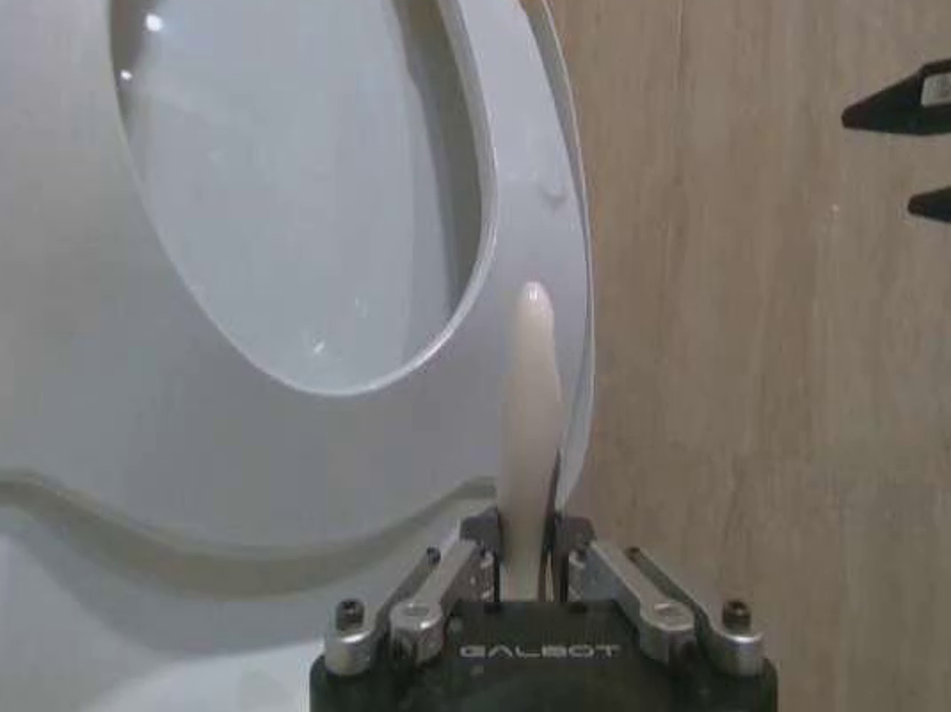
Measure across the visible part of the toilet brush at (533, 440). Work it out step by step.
Physical span ~ 2.0 cm
Opposite edges: (501, 438), (562, 443)
Span in the image = sqrt((562 - 501)**2 + (443 - 438)**2) = 61 px
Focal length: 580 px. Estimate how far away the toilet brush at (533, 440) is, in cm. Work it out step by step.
Depth = focal length * physical span / span in the image = 580 * 2.0 / 61 = 19.0 cm
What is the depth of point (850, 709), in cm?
53.5
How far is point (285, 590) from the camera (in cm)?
29.1
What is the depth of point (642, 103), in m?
0.77
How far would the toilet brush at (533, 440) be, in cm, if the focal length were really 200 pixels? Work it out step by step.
Depth = focal length * physical span / span in the image = 200 * 2.0 / 61 = 6.6 cm
